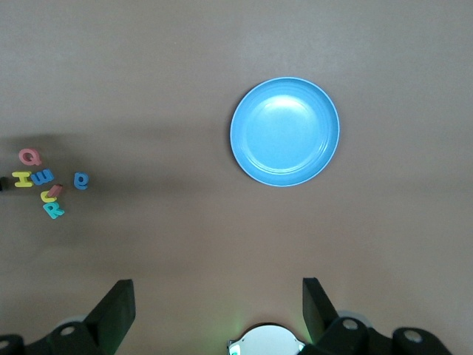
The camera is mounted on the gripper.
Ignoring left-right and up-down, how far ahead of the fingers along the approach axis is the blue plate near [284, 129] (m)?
Roughly 0.382 m.

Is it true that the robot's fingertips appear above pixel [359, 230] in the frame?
No.

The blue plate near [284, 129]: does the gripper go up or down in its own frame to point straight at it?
The gripper should go up.

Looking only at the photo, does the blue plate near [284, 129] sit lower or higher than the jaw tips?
The blue plate near [284, 129] is higher in the photo.

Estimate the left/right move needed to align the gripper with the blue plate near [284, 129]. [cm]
About 10.1 cm right.

